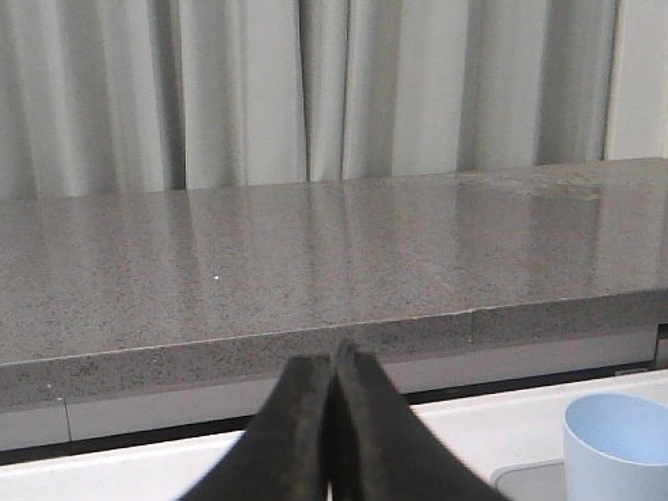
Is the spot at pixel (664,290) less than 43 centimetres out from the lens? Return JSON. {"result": false}
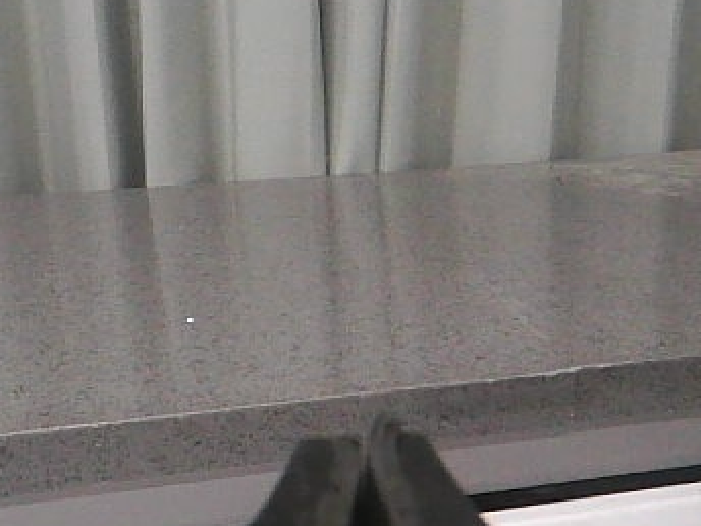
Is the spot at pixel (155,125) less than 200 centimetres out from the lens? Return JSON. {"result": true}
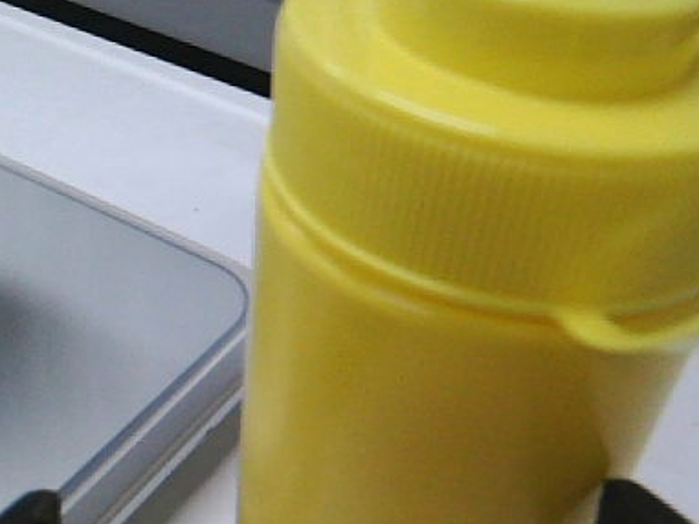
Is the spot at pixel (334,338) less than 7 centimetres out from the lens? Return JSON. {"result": false}
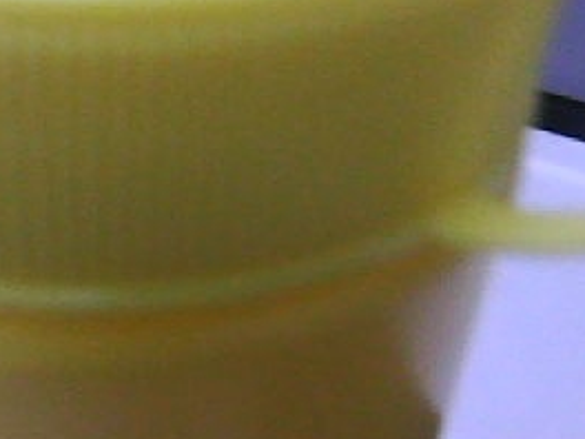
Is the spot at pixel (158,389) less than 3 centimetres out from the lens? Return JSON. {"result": false}
